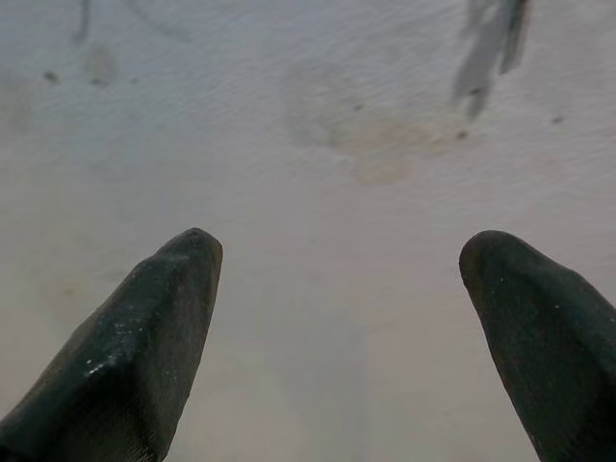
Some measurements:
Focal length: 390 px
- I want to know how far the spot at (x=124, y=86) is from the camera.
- 24.8cm
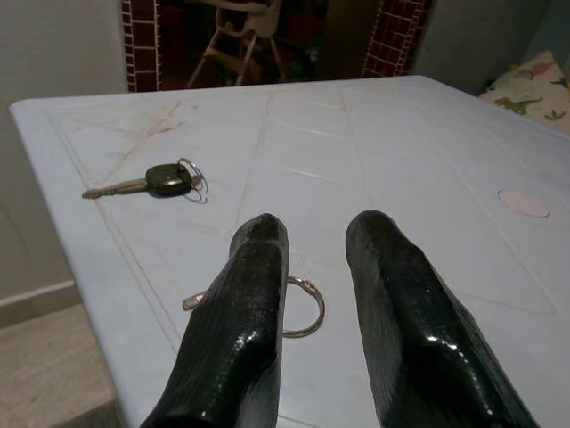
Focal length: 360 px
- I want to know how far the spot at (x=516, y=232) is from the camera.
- 32.4cm
